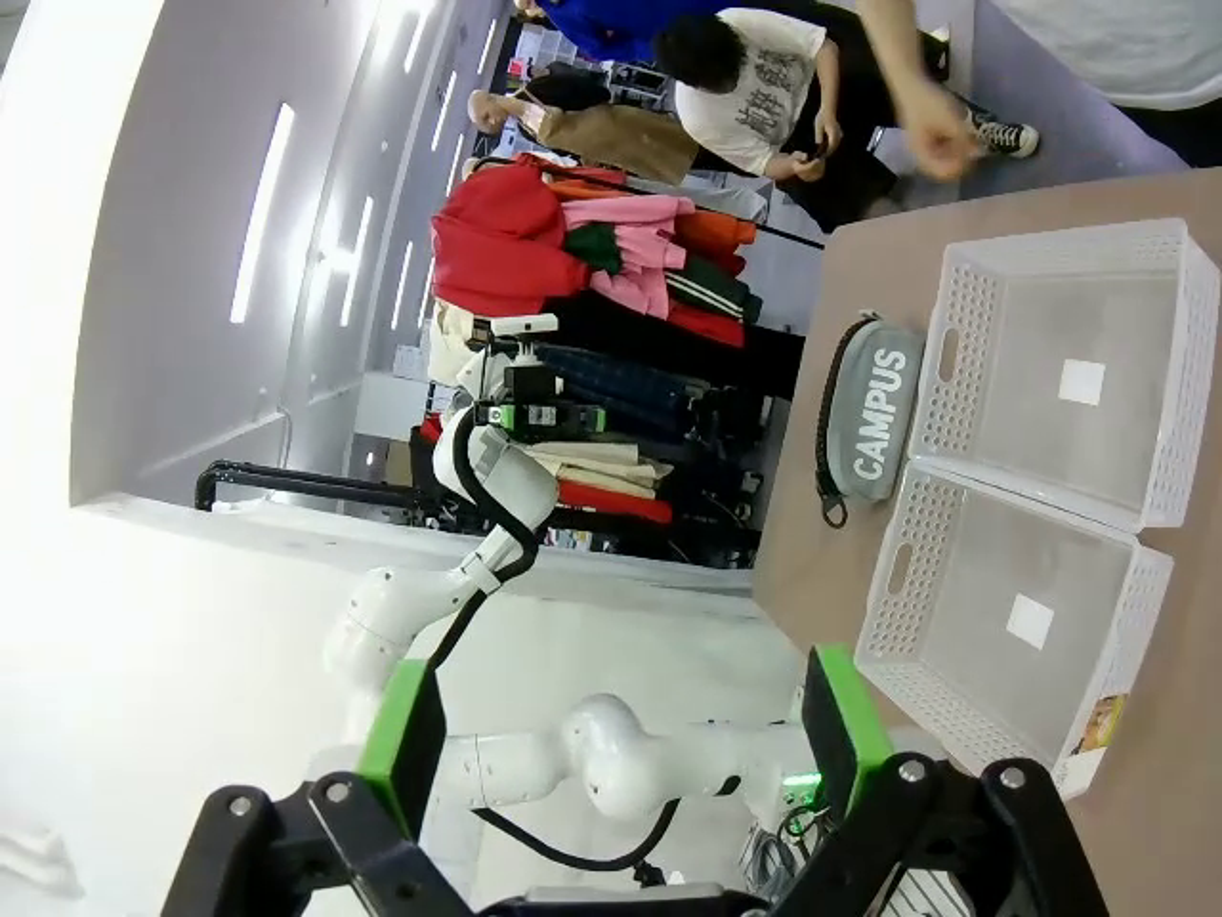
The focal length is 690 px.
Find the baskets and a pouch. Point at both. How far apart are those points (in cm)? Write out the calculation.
Baskets: at (898, 595), depth ≈ 62.9 cm
Pouch: at (877, 409), depth ≈ 74.5 cm
Offset across the image ≈ 19.1 cm
Depth offset = 74.5 - 62.9 = 11.6 cm
Total distance = sqrt(offset across the image^2 + depth offset^2) = sqrt(19.1^2 + 11.6^2) = 22.3 cm
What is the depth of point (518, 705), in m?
1.998
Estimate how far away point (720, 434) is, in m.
3.529
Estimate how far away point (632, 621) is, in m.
2.020
